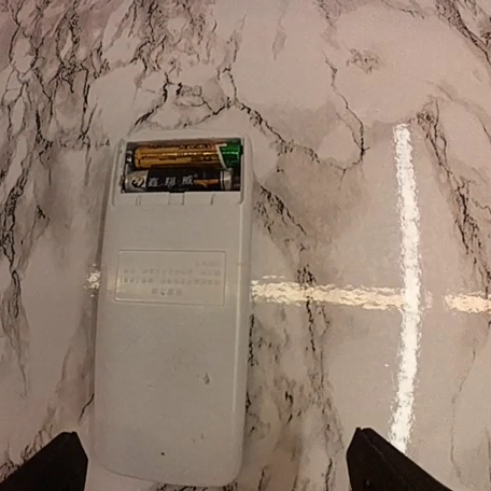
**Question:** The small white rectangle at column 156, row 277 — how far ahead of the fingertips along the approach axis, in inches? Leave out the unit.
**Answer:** 1.8

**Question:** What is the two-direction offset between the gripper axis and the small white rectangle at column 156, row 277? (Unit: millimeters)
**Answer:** 20 to the left, then 33 up

